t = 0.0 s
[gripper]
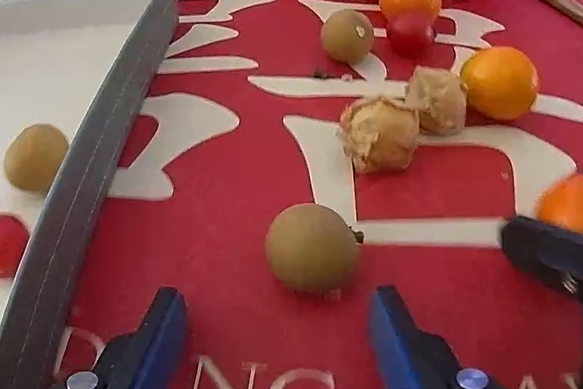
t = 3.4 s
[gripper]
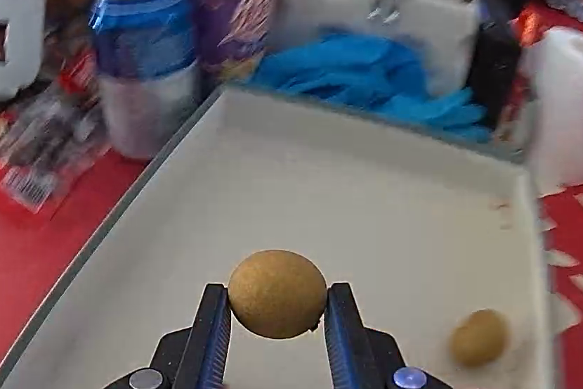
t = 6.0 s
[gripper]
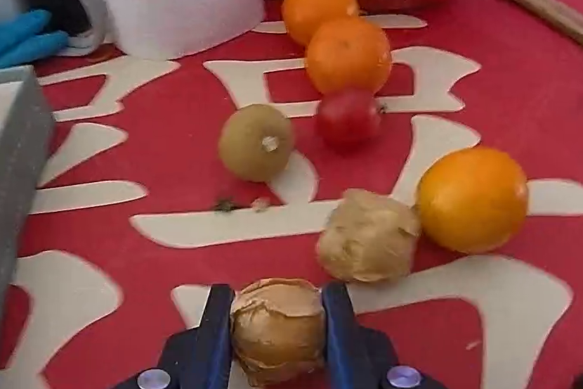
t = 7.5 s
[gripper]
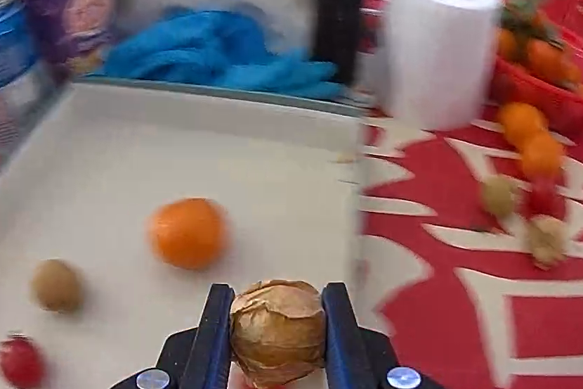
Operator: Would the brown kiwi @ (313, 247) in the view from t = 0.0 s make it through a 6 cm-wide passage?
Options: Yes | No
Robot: Yes
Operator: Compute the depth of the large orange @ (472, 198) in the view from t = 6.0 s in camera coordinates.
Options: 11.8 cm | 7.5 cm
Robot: 11.8 cm
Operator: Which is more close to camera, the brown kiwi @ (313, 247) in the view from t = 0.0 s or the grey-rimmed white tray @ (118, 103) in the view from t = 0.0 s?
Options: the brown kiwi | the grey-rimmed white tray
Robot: the brown kiwi
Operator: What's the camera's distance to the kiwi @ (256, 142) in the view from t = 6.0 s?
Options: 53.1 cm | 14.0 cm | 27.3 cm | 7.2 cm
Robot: 14.0 cm
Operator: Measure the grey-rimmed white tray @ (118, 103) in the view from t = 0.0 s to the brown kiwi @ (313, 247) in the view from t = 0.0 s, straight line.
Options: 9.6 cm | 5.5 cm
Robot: 9.6 cm
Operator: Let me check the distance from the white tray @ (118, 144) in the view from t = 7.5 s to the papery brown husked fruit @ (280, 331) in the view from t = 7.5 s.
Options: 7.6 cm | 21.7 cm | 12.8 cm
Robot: 21.7 cm
